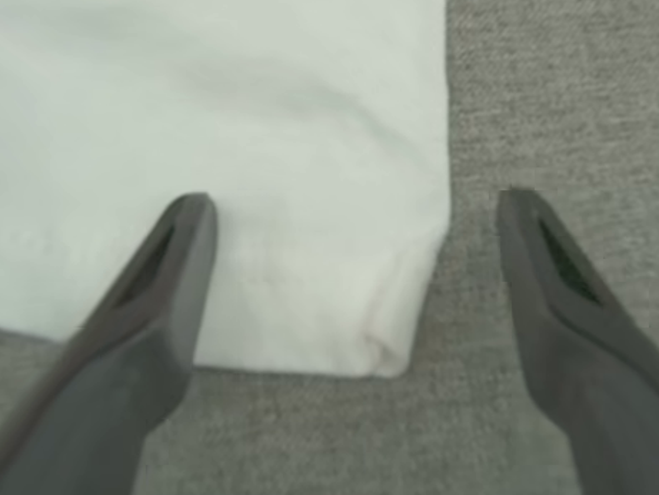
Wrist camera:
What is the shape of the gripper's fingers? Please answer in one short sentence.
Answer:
The fingers taper towards rounded tips.
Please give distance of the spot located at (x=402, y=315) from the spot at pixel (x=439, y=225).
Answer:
1.4 cm
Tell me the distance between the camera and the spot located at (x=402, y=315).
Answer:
10.2 cm
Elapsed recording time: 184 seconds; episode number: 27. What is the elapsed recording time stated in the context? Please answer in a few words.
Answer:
184 seconds
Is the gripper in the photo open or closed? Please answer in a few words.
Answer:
The gripper is open.
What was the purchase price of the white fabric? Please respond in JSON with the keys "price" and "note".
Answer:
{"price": null, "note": "The price cannot be determined from the photo."}
